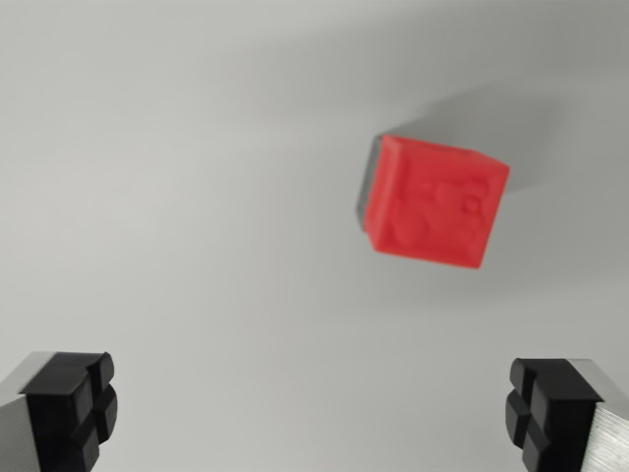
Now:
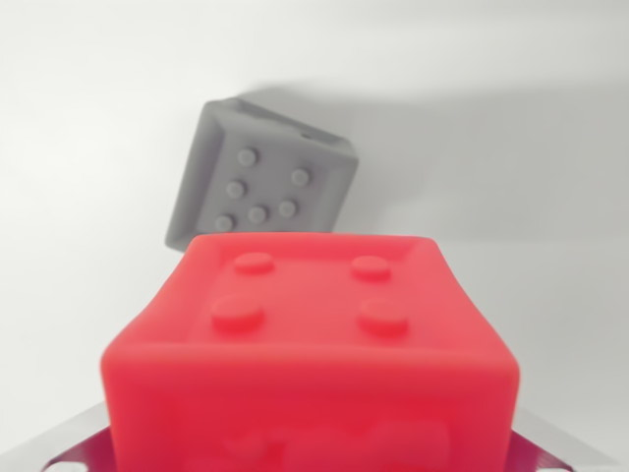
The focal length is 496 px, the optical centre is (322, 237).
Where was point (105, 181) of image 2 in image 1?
[296, 199]
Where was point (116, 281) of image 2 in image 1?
[304, 264]
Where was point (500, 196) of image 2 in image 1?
[555, 174]
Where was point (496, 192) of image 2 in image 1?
[552, 172]
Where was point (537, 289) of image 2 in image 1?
[586, 234]
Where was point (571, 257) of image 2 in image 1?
[607, 209]
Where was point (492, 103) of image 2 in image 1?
[543, 116]
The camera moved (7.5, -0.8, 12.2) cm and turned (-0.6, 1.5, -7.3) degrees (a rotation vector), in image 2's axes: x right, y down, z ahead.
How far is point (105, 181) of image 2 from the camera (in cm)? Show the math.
Match in image 1: (296, 199)
Lens distortion: small
Corrected for the turn = (296, 199) rotated by (0.6, -1.5, 7.3) degrees = (288, 190)
Shift in x = 288 - 105 = 183 px
Pixels from centre = 288 - 322 = -34 px
Depth = (focal length × move right - pixels from centre × move ahead) / shift = (496 × 7.5 - (-34) × 12.2) / 183 = (3720 - (-414.8)) / 183 = 4134.8 / 183 = 22.6 cm
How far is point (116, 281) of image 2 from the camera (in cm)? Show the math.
Match in image 1: (304, 264)
Lens distortion: small
Corrected for the turn = (304, 264) rotated by (0.6, -1.5, 7.3) degrees = (288, 256)
Shift in x = 288 - 116 = 172 px
Pixels from centre = 288 - 322 = -34 px
Depth = (focal length × move right - pixels from centre × move ahead) / shift = (496 × 7.5 - (-34) × 12.2) / 172 = (3720 - (-414.8)) / 172 = 4134.8 / 172 = 24.0 cm
